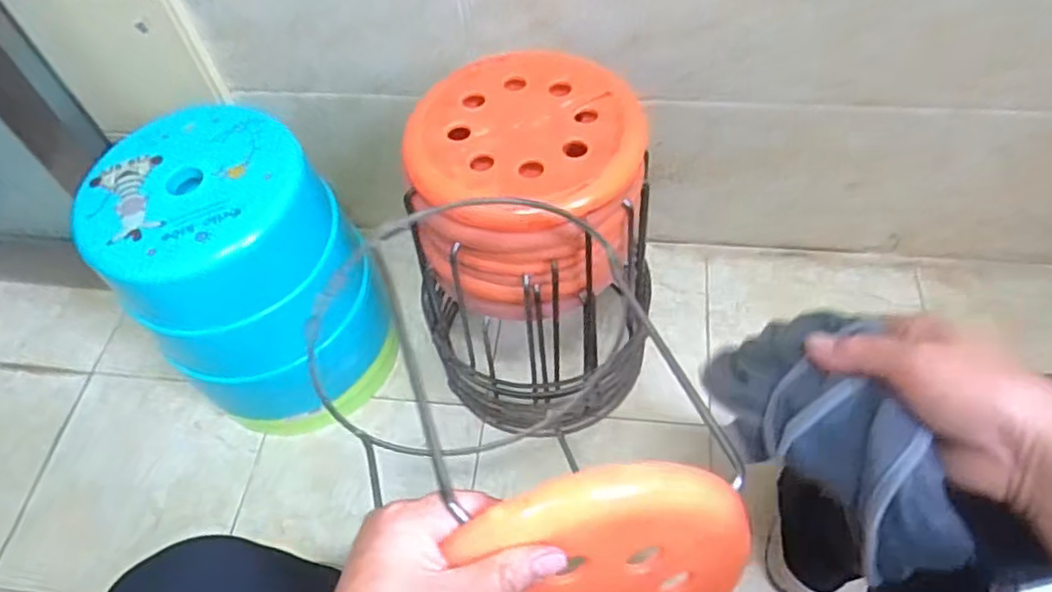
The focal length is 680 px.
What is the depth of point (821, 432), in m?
0.36
